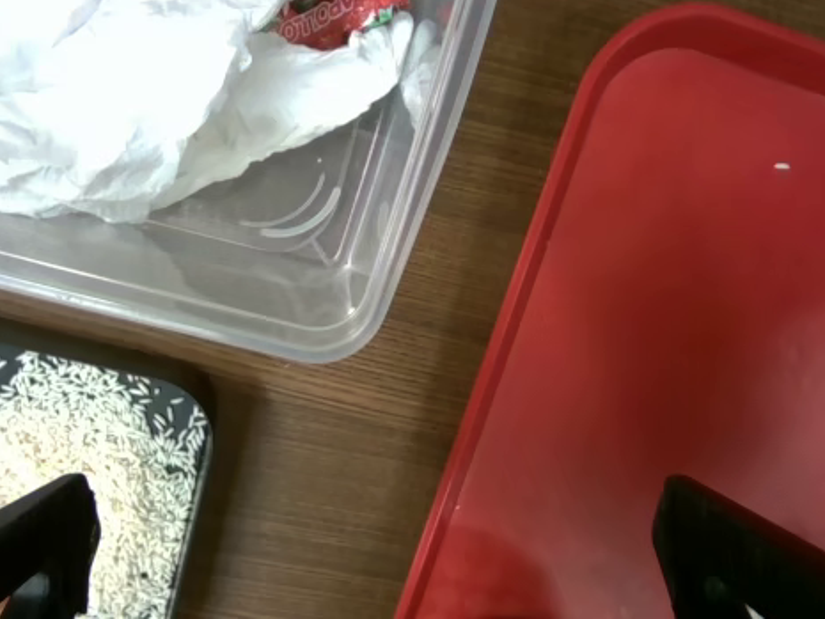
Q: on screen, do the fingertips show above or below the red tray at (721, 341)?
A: Below.
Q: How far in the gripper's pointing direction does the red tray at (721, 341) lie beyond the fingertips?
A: 0.165 meters.
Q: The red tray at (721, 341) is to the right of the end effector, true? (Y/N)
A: Y.
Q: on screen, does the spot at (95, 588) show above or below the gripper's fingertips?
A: Below.
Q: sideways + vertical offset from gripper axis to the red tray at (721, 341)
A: Right by 0.161 meters, down by 0.064 meters.
